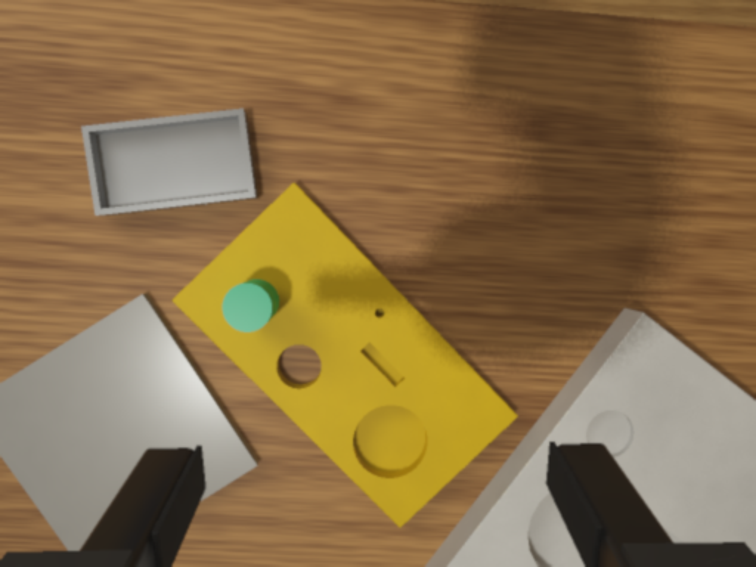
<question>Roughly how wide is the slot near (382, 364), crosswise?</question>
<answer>7 millimeters</answer>
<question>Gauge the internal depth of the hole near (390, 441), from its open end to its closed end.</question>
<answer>8 millimeters</answer>
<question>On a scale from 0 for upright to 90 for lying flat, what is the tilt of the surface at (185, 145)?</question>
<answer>90°</answer>
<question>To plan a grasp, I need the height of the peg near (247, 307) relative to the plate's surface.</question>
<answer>28 millimeters</answer>
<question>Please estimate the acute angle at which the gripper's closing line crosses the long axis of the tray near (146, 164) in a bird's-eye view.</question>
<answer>6°</answer>
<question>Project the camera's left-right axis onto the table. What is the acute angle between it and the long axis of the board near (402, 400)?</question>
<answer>46°</answer>
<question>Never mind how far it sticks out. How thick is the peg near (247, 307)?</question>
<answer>22 millimeters</answer>
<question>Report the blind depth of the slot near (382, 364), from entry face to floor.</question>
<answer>6 millimeters</answer>
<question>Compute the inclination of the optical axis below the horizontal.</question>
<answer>85°</answer>
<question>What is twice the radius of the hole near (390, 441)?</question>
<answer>38 millimeters</answer>
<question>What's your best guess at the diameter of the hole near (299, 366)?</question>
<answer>22 millimeters</answer>
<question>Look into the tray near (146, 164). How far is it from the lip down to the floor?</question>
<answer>8 millimeters</answer>
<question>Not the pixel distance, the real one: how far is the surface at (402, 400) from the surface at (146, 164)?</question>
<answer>171 millimeters</answer>
